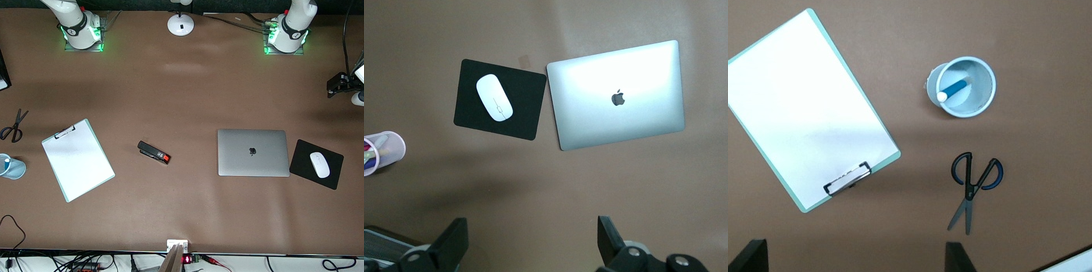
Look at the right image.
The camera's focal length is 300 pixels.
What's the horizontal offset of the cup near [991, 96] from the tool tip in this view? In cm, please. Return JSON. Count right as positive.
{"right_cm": 18.3}
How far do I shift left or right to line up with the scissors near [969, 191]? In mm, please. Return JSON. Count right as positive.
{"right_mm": 186}
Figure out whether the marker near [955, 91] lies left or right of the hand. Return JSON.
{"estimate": "right"}
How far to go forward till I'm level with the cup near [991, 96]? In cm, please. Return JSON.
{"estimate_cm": 30.1}
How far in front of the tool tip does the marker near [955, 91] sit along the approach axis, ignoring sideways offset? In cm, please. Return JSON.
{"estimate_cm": 36.9}
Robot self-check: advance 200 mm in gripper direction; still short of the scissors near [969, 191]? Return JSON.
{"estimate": true}
